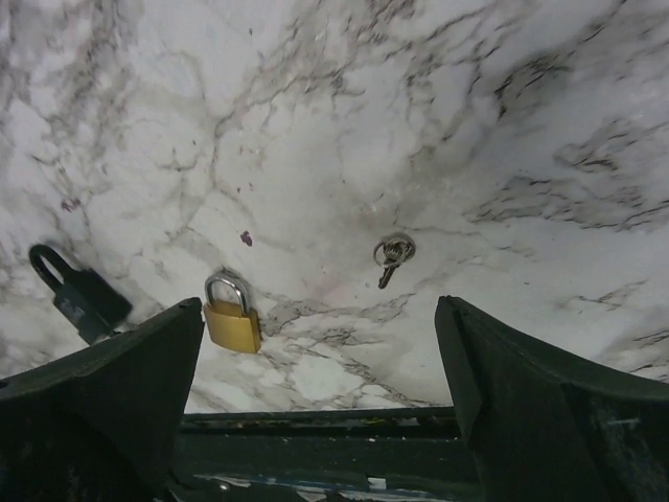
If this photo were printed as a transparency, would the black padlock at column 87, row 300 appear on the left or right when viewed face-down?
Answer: right
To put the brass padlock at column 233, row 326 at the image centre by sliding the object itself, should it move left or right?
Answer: right
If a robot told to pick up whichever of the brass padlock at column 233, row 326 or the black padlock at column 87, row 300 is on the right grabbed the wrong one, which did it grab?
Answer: the black padlock
